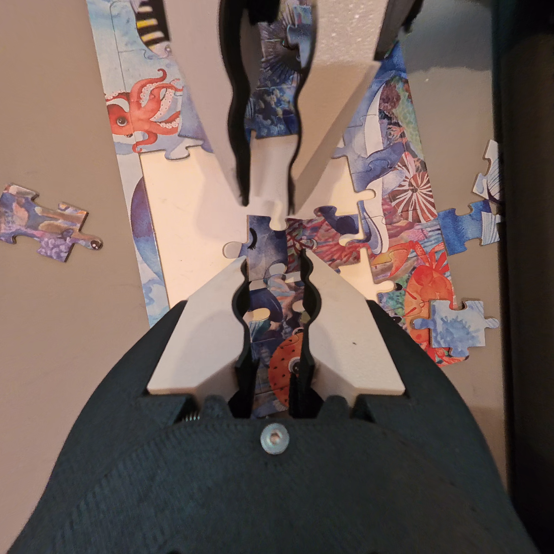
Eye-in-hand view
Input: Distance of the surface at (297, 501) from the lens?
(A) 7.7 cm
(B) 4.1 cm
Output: B
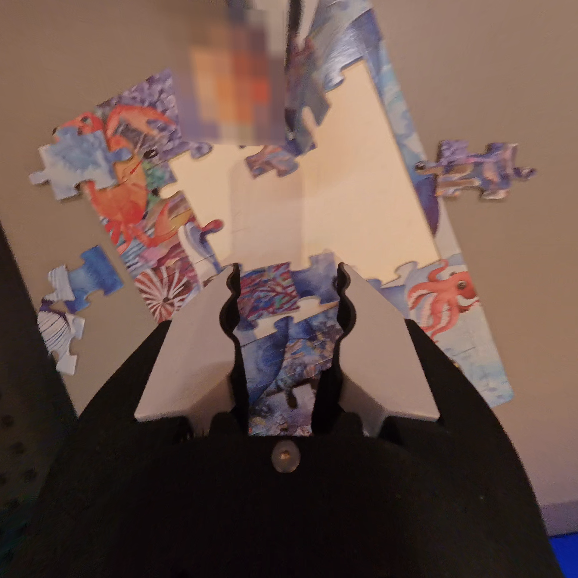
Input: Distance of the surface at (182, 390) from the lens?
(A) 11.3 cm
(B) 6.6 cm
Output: B
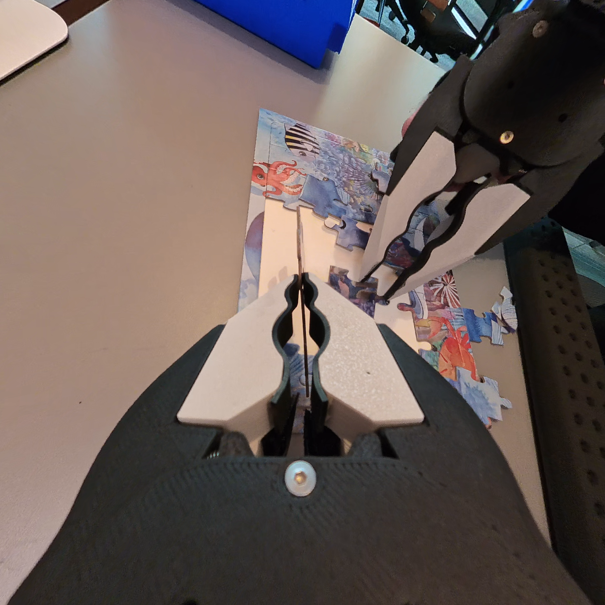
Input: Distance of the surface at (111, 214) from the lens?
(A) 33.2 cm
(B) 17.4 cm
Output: B
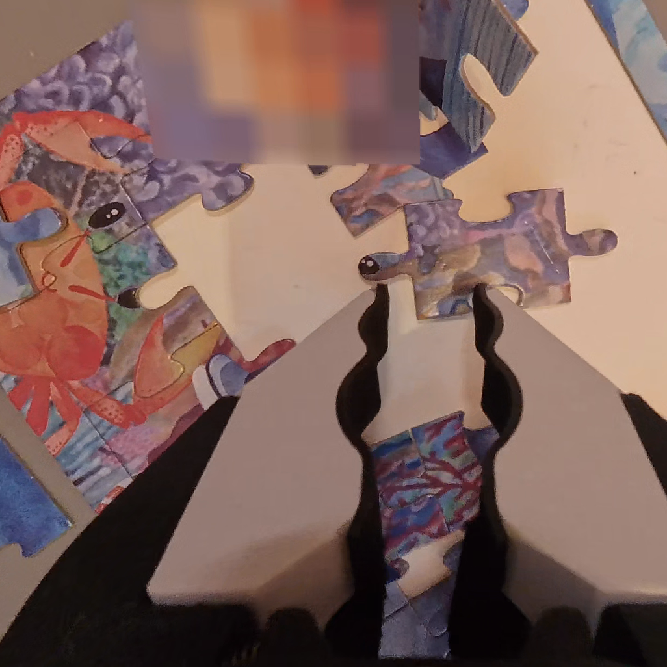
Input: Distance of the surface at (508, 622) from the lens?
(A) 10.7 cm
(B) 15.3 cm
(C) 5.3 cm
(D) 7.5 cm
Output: B
